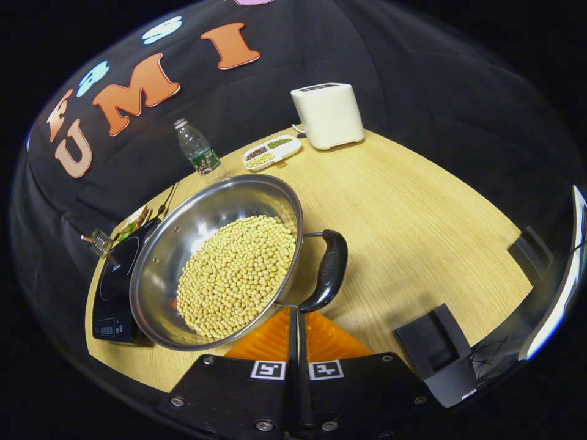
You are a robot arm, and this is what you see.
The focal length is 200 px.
<question>I need to know: is pixel [348, 167] nearer the camera than pixel [307, 85] is?</question>
<answer>yep</answer>
<question>In this picture, how far from the camera is pixel [333, 134] in millimeters? No need to be exact.</question>
<answer>approximately 368 millimeters</answer>
<question>From the camera's point of view, is pixel [398, 168] or pixel [438, 132] farther away?</question>
<answer>pixel [438, 132]</answer>
<question>Tell me the distance between pixel [198, 324] and pixel [348, 167]. Measure in millimeters. No need to be exact.</question>
<answer>approximately 370 millimeters</answer>
<question>So how far away from us is pixel [387, 91] in this picture in millimeters? No need to be exact.</question>
<answer>approximately 567 millimeters</answer>
<question>Let me know the depth of pixel [198, 324]. Measure in millimeters. No need to be exact.</question>
<answer>approximately 188 millimeters</answer>
